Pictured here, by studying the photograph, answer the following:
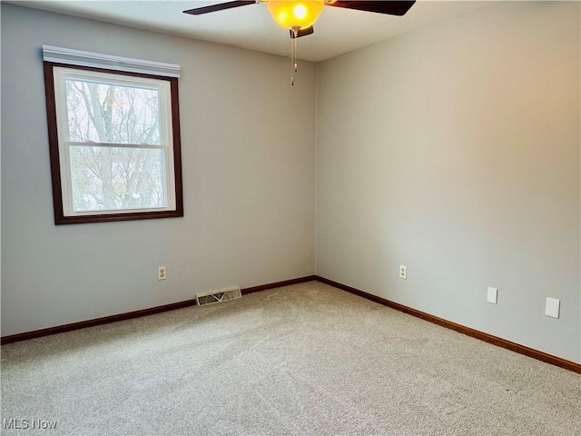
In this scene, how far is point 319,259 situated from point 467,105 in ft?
7.46

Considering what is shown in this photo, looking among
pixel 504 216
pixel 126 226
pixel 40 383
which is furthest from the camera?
pixel 126 226

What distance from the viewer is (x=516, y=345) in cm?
262

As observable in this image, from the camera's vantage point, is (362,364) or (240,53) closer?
(362,364)

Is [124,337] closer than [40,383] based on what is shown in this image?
No

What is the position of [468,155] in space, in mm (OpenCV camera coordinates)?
(1346, -469, 2807)

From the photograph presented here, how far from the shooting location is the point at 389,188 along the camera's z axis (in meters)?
3.45

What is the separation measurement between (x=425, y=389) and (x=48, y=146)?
3084 mm

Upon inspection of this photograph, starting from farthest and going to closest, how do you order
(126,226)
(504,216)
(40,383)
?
1. (126,226)
2. (504,216)
3. (40,383)

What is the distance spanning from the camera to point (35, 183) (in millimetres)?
2777

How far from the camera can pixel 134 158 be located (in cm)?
319

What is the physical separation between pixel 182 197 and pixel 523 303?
112 inches

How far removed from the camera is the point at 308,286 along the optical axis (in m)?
4.14

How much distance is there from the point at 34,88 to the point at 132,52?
78 cm

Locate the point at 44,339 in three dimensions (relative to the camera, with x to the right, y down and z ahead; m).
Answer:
(-1.87, 0.92, 2.82)

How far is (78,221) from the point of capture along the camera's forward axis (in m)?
2.95

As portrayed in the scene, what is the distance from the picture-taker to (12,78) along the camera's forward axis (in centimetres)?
265

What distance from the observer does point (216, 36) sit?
3.28 m

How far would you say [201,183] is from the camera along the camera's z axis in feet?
11.5

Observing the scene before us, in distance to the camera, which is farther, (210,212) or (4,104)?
(210,212)

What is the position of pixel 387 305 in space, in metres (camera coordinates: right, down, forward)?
(0.91, 0.83, 3.52)

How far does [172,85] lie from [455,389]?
10.3 feet

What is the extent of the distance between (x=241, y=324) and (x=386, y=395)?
1.38 metres
